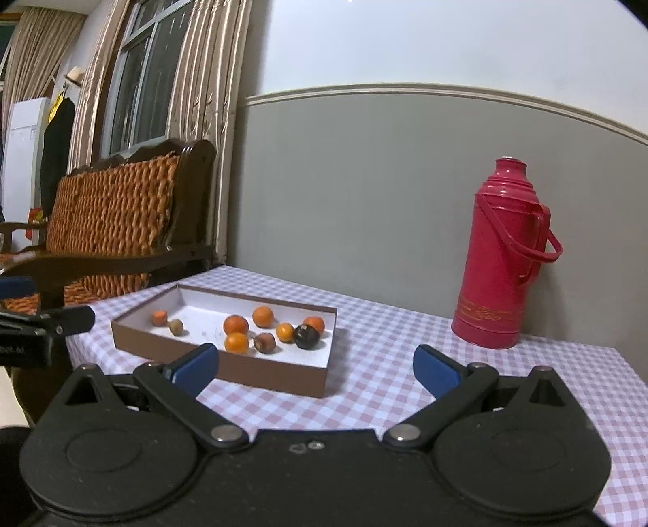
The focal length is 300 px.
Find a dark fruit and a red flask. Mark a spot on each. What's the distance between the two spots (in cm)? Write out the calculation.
Dark fruit: pixel (304, 335), depth ≈ 47.1 cm
Red flask: pixel (484, 321), depth ≈ 51.1 cm
Offset in the image plane ≈ 34.2 cm
Depth offset = 51.1 - 47.1 = 4.0 cm
Straight-line distance = √(offset in the image plane² + depth offset²) = √(34.2² + 4.0²) = 34.4 cm
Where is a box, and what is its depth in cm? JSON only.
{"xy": [293, 370], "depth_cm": 34.8}
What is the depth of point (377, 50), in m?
0.664
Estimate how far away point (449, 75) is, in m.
0.592
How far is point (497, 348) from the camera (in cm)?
50.3
